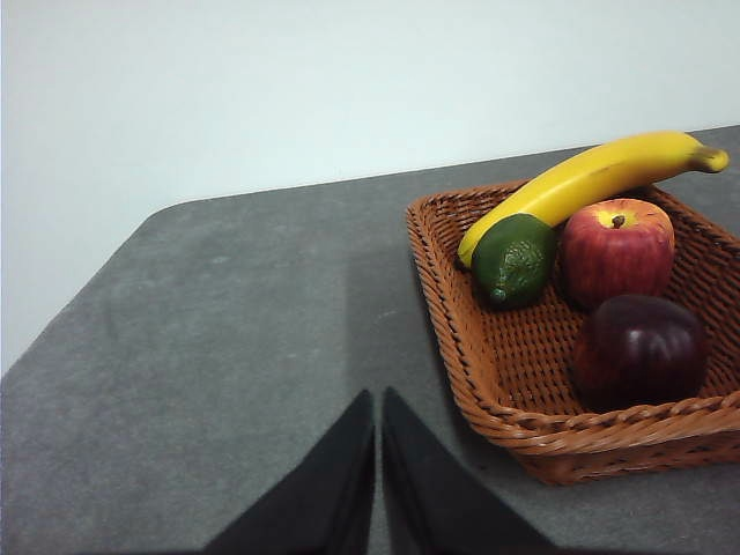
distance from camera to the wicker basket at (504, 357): 33.3 cm
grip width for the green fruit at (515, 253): 5.2 cm
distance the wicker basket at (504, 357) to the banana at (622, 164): 17.8 cm
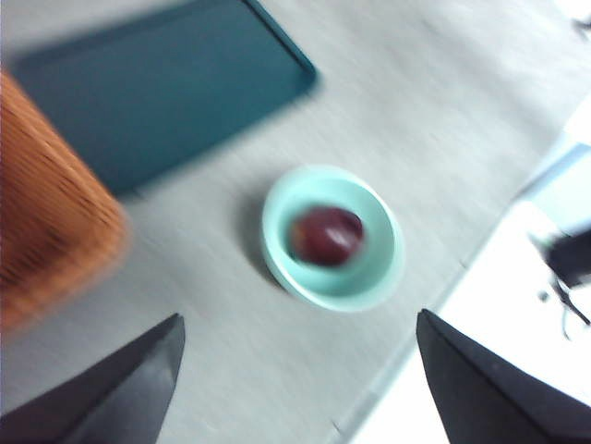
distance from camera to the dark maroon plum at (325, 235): 33.6 cm
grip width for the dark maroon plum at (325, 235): 6.3 cm
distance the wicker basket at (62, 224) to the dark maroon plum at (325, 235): 19.1 cm
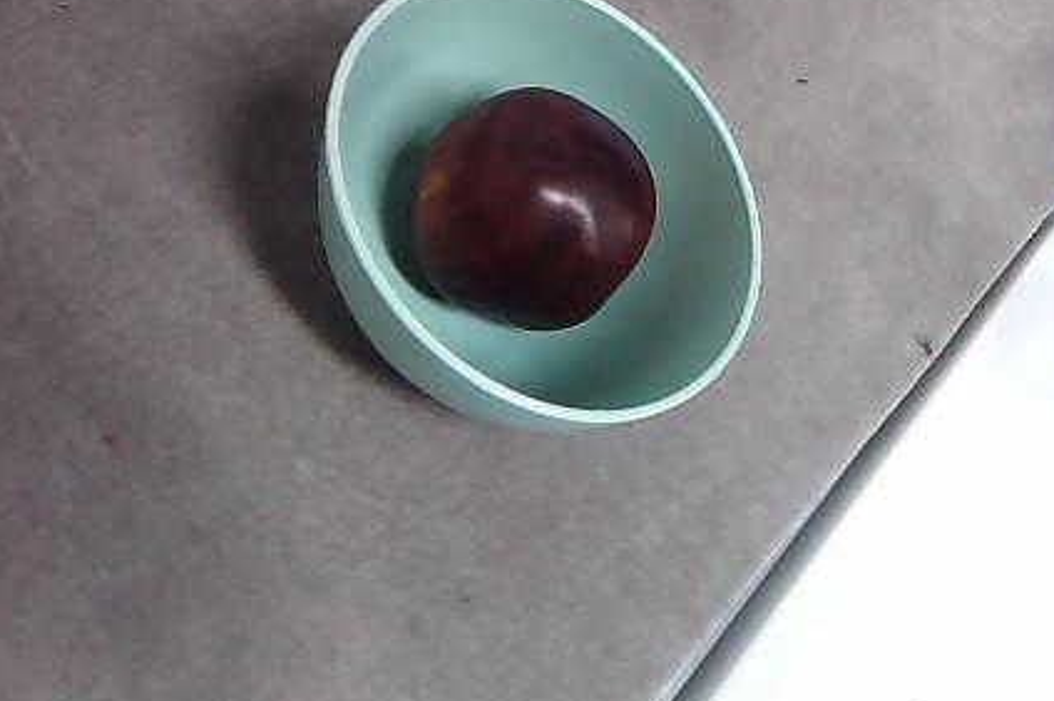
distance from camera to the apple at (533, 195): 27.5 cm
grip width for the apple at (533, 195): 6.1 cm
